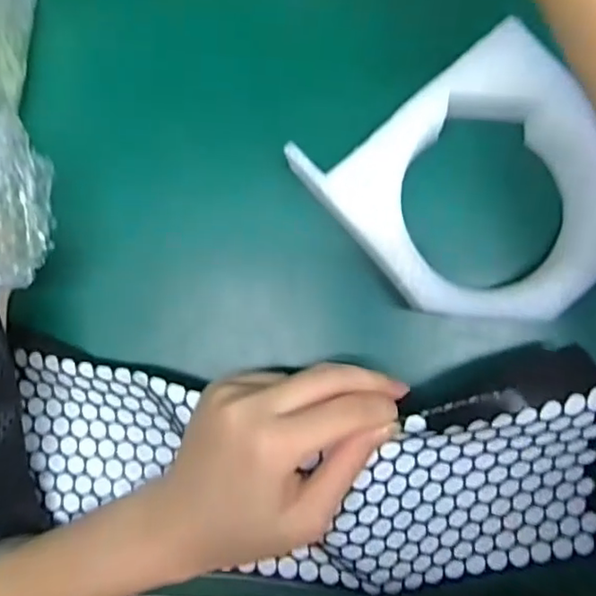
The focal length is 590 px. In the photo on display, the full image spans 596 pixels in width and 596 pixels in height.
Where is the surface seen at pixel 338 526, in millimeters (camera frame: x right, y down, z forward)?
(18, 104, 274)

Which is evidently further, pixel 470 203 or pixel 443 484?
pixel 470 203

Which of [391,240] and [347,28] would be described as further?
[347,28]

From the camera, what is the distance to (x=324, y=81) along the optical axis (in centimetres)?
35.9

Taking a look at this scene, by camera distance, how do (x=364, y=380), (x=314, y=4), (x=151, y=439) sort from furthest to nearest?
(x=314, y=4) > (x=151, y=439) > (x=364, y=380)

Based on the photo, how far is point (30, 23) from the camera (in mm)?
325

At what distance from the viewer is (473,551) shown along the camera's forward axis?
298 mm

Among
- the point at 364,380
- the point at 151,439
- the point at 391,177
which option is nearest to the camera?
the point at 364,380

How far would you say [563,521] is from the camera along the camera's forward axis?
0.978 feet

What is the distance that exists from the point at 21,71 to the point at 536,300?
29.7 centimetres

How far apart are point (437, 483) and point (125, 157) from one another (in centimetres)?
24.6

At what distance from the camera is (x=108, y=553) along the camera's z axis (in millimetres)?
260

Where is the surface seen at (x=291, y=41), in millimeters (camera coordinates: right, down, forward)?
(-4, -157, 352)

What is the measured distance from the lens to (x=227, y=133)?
36.3 centimetres

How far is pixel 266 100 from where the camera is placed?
361mm

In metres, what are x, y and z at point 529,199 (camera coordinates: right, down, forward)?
(0.120, -0.051, 0.308)

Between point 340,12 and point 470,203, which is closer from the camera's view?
point 470,203

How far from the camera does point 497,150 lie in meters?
0.31

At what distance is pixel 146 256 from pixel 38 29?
14.6cm

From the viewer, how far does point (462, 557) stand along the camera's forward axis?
29.8 cm

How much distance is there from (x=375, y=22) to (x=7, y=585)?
0.35 meters

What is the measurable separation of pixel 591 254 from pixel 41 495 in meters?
0.30
